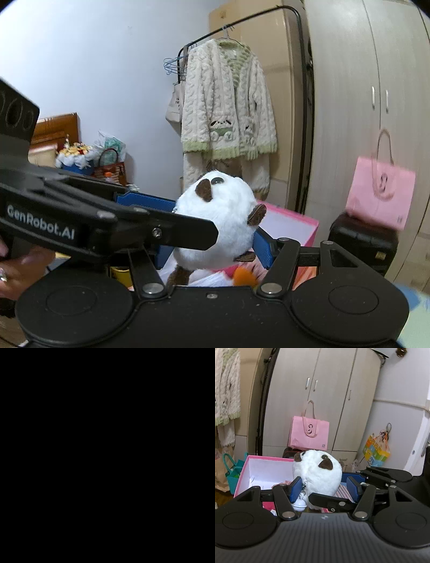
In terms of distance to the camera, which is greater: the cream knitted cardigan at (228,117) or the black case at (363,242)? The cream knitted cardigan
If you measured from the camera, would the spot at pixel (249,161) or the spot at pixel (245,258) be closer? The spot at pixel (245,258)
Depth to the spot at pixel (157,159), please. 148.4 centimeters
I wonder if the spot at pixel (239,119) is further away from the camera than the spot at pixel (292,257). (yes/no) Yes
